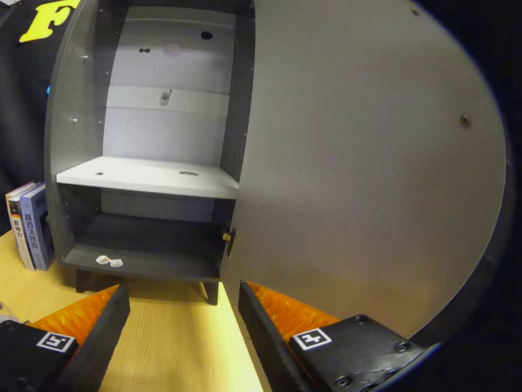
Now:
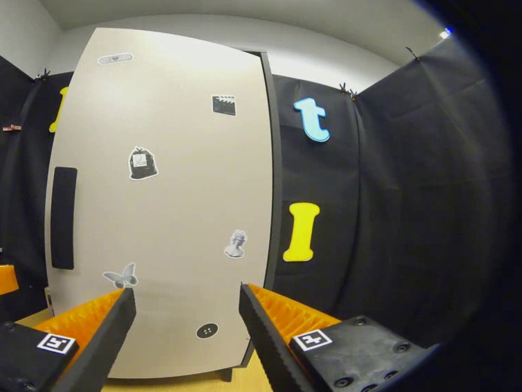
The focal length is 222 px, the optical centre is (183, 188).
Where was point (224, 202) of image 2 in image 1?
moved
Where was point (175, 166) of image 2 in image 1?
moved
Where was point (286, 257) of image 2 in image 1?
hidden
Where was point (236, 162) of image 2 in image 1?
moved
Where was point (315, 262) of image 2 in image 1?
hidden
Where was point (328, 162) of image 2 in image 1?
hidden
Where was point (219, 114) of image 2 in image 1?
moved
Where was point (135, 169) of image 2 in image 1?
moved
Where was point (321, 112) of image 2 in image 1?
hidden
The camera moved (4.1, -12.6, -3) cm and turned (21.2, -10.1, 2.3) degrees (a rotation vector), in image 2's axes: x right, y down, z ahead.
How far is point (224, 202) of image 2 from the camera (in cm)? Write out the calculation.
Same point in image 1: it moved, so can't triangulate
Estimated depth ≈ 33.6 cm
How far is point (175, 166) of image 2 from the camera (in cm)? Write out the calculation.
Same point in image 1: it moved, so can't triangulate
Estimated depth ≈ 32.6 cm
